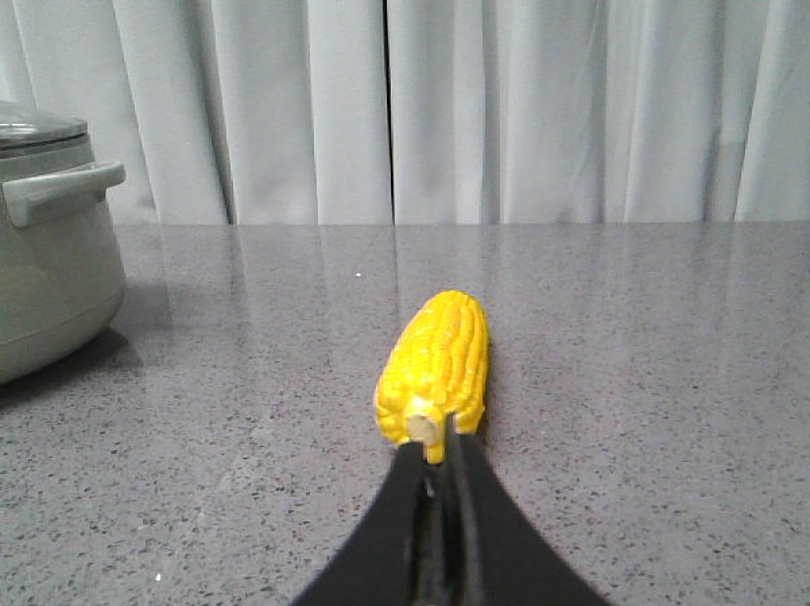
Prompt: If this photo were printed on thin paper and held up to a light, would the corn at (433,377) look to the left or right of the pot handle at (24,194) when seen from the front?
Response: right

Prompt: If I'm looking into the lens and want the corn at (433,377) moved next to the pot handle at (24,194), do I move it to my right or left?
Response: right

